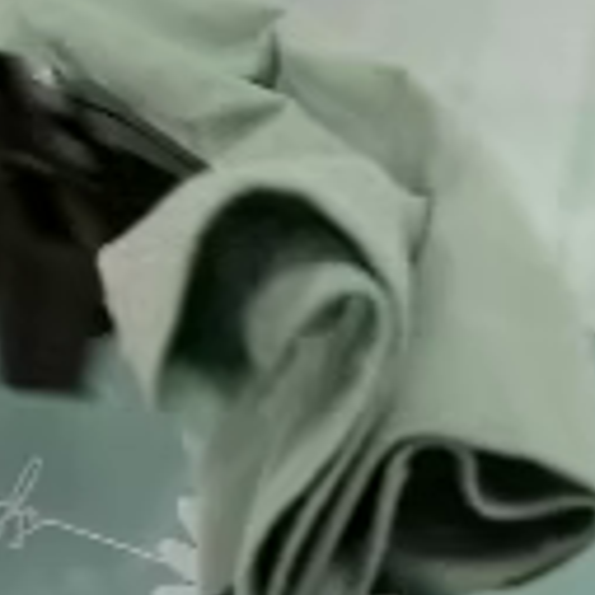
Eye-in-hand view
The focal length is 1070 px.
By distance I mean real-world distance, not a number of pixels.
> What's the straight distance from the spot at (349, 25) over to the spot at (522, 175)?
It's about 3.7 inches.
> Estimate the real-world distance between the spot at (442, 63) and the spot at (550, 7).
Around 1.7 inches.
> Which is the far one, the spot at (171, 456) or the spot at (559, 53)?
The farther one is the spot at (171, 456).
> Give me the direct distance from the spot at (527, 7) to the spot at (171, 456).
I'd say 9.0 inches.
